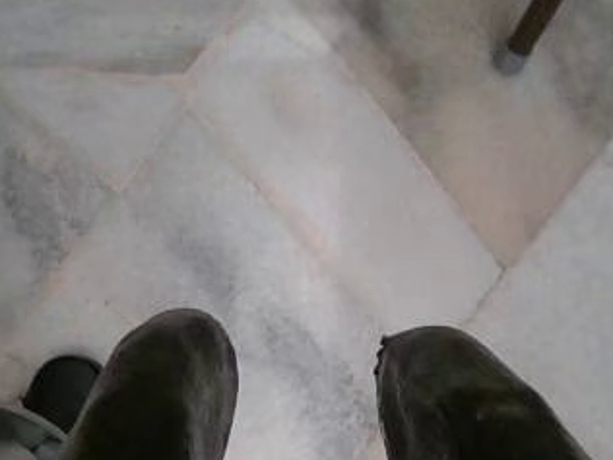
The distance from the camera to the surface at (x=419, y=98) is 67.5 centimetres.
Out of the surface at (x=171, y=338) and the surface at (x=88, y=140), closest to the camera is the surface at (x=171, y=338).
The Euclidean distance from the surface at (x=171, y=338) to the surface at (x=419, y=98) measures 61.2 centimetres.
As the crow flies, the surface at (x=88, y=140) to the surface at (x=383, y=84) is 24.7 centimetres.
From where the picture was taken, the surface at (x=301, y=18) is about 66.2 centimetres away.
